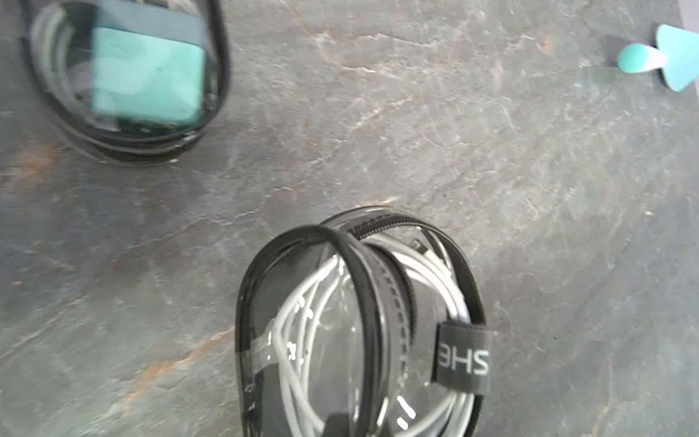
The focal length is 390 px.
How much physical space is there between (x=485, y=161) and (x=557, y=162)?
9.1 centimetres

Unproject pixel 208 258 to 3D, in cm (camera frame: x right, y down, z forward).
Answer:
(-7.0, 1.8, 19.7)

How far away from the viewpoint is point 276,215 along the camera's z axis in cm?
21.6

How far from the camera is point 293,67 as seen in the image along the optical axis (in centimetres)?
23.0

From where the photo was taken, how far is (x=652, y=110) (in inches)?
17.51

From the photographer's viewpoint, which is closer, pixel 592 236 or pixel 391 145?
pixel 391 145

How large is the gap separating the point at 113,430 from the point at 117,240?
0.077 metres

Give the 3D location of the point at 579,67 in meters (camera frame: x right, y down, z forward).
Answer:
(0.220, -0.136, 0.379)

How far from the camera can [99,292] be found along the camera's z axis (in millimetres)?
174

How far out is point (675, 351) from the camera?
1.371ft

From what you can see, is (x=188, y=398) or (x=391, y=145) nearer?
(x=188, y=398)

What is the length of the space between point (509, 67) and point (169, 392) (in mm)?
323

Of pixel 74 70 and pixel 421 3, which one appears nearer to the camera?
pixel 74 70

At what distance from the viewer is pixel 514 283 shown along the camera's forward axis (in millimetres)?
305

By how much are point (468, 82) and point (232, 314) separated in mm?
229

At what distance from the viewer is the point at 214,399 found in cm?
19.3

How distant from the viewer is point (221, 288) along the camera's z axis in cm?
19.9

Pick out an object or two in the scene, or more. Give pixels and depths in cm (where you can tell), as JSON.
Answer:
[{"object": "teal block", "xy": [146, 76], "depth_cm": 16.0}, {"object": "coiled white cable", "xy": [302, 352]}]
